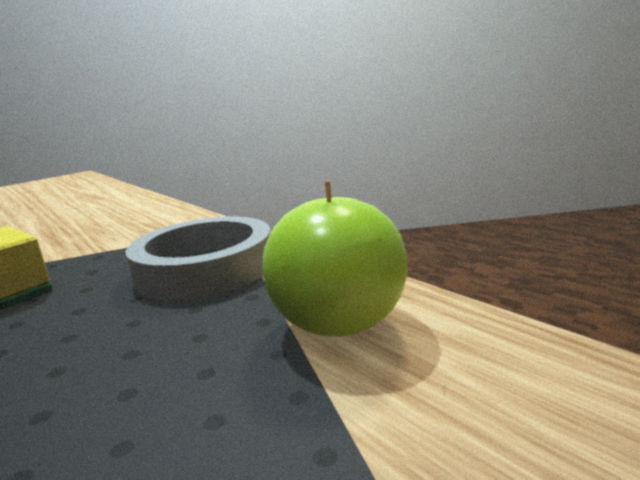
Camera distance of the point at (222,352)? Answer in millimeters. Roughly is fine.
231 mm

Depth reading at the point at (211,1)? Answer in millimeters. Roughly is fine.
2410 mm

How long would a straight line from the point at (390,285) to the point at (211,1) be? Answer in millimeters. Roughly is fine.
2603 mm

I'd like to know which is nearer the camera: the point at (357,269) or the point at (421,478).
the point at (421,478)

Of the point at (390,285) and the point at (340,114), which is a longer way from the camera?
the point at (340,114)

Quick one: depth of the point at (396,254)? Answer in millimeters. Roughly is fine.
214 mm

